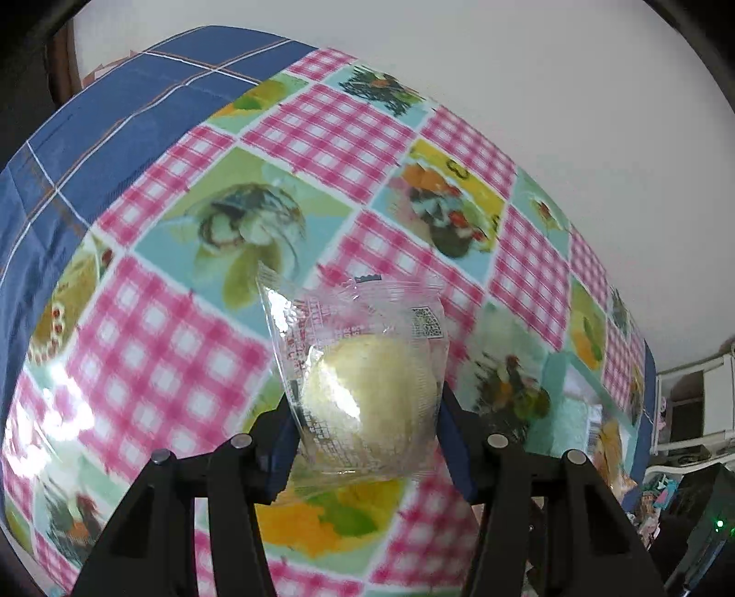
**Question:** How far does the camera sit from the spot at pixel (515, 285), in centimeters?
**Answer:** I'd estimate 24.1cm.

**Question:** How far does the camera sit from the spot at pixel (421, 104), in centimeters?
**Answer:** I'd estimate 25.7cm.

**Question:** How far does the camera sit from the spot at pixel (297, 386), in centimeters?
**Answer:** I'd estimate 9.3cm.

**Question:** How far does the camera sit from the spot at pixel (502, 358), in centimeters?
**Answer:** I'd estimate 21.9cm.

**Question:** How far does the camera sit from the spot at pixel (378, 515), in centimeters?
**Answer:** I'd estimate 15.0cm.

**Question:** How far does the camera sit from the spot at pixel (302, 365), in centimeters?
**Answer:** I'd estimate 9.3cm.

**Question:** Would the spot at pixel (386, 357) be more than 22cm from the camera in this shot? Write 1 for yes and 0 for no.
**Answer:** 0

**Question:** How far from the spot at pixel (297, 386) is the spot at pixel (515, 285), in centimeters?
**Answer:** Approximately 22.8cm.

